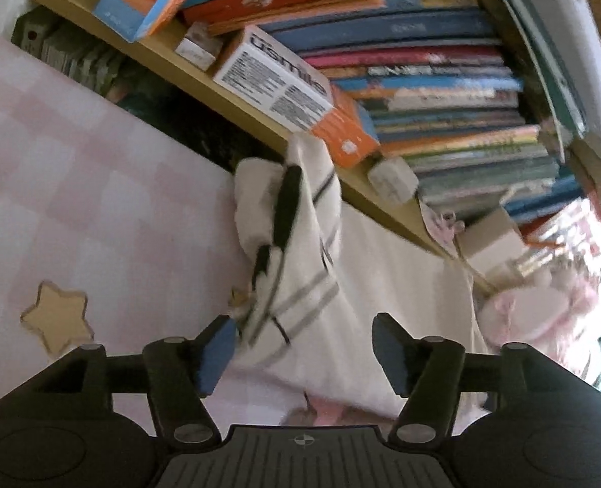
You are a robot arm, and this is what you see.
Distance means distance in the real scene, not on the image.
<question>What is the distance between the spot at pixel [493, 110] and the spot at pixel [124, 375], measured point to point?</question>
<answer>~41 centimeters</answer>
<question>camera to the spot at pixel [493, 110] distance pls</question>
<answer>~35 centimeters</answer>
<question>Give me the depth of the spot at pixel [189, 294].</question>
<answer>~20 centimeters</answer>
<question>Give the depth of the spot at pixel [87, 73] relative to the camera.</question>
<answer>~26 centimeters</answer>
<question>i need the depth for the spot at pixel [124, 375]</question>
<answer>~8 centimeters</answer>
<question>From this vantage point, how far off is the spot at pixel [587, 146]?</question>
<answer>~46 centimeters</answer>
